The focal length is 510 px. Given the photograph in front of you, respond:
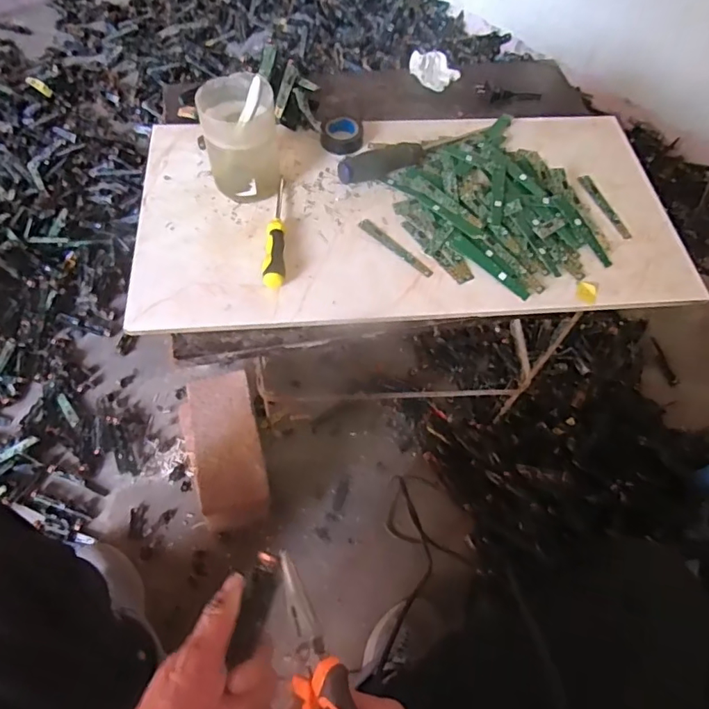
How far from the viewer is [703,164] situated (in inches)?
44.42

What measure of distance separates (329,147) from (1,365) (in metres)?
0.691

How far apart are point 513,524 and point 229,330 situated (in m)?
0.549

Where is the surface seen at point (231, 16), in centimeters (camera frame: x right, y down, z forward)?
(-32.6, -89.8, 135.8)

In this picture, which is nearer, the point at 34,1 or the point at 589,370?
the point at 589,370

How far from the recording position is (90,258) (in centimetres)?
96.6

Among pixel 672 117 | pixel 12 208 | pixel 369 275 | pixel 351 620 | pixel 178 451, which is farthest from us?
pixel 672 117

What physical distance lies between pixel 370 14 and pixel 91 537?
136.3 cm

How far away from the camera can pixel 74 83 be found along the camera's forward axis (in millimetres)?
1199

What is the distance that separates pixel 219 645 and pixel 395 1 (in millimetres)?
1512

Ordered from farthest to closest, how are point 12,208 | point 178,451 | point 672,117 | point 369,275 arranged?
1. point 672,117
2. point 12,208
3. point 178,451
4. point 369,275

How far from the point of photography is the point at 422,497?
0.852 metres

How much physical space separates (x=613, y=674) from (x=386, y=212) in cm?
45.6

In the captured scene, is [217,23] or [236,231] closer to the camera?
[236,231]

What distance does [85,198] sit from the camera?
1048 millimetres

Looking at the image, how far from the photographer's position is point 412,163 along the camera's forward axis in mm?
574

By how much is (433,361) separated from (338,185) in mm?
470

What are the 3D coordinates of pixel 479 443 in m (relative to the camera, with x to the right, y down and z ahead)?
(0.212, 0.151, 0.863)

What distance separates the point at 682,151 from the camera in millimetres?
1135

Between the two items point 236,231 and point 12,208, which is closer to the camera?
point 236,231

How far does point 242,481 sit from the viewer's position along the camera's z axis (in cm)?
74.9

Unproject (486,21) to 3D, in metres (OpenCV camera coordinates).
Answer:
(0.325, -0.822, 1.263)

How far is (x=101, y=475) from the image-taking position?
825mm
